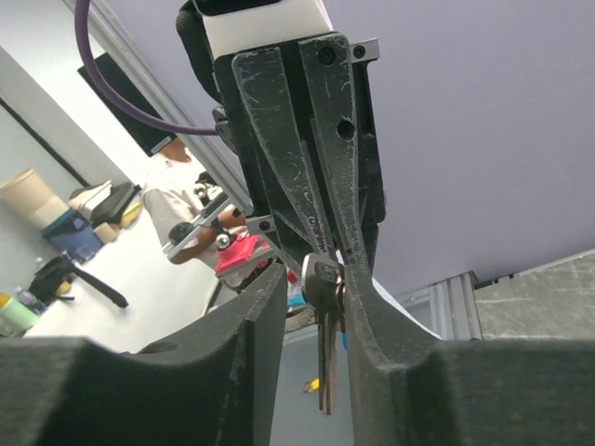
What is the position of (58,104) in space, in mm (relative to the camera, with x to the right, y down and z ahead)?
(-1609, -800, 2834)

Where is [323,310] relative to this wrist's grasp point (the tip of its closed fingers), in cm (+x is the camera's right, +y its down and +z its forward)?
(0.4, 1.6, 0.6)

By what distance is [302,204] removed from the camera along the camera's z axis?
173mm

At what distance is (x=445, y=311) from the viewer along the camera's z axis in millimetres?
756

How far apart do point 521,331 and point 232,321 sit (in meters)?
0.70

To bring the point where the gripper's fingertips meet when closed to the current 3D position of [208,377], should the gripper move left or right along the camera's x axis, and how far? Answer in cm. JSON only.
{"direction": "left", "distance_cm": 1.9}

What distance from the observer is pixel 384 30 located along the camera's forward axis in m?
0.59

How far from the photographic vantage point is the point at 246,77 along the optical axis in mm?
175

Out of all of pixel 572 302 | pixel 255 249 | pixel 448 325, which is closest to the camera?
pixel 572 302

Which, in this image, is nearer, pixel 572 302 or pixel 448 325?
pixel 572 302

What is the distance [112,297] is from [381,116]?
236.4 cm

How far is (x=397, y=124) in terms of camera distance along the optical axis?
666mm

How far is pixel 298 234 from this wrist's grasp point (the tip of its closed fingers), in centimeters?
5.5

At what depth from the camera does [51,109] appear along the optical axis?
2860mm

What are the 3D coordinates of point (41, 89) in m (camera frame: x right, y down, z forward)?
(-1.694, -0.886, 2.795)

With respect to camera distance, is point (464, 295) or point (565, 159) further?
point (464, 295)

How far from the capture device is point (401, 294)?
34.69 inches

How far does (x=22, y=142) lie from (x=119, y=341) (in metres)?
1.51

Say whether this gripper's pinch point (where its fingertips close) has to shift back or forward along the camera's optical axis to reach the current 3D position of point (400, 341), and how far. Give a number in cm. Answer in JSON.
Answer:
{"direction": "back", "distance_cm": 7.3}

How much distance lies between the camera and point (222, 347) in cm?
7.4

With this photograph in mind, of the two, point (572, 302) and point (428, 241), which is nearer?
point (572, 302)

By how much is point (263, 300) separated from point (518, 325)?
0.69 m

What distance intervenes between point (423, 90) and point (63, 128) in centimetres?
296.9

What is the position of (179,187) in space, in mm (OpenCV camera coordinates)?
(-425, -131, 1509)

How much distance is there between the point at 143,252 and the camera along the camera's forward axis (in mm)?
2913

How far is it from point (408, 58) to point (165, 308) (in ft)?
8.63

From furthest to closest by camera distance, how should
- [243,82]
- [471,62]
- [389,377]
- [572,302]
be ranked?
[572,302] → [471,62] → [243,82] → [389,377]
